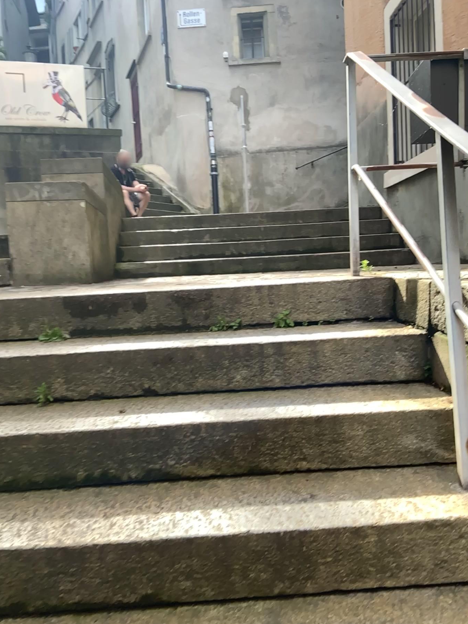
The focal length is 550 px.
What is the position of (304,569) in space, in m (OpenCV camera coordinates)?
(0.16, 0.60, 1.30)

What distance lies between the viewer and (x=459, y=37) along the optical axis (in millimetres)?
3895

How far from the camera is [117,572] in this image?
1.29 metres

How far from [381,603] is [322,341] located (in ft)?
2.78

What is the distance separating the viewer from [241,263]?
482 cm

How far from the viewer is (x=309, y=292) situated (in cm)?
219

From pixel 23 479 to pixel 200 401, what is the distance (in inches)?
22.0

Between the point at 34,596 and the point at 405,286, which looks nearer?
the point at 34,596

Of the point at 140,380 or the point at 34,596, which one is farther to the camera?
the point at 140,380

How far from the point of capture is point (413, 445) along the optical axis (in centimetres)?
161

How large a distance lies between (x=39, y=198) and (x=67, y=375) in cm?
212

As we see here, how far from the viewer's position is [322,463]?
159cm

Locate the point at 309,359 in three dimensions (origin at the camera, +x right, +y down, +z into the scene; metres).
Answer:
(0.26, 0.16, 1.89)

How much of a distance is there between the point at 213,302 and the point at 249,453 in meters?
0.75

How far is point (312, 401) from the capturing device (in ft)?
5.64

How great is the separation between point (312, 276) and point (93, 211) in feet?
6.47

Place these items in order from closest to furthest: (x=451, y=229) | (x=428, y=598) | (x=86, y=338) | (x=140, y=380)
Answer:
(x=428, y=598) < (x=451, y=229) < (x=140, y=380) < (x=86, y=338)

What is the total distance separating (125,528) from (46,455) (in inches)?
15.4

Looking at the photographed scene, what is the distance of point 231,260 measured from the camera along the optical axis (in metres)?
4.86

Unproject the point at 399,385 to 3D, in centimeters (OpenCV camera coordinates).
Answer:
(55, 24, 184)

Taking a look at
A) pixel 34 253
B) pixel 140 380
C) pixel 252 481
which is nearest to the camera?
pixel 252 481

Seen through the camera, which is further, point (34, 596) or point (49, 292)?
point (49, 292)

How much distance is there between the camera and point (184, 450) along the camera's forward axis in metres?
1.58
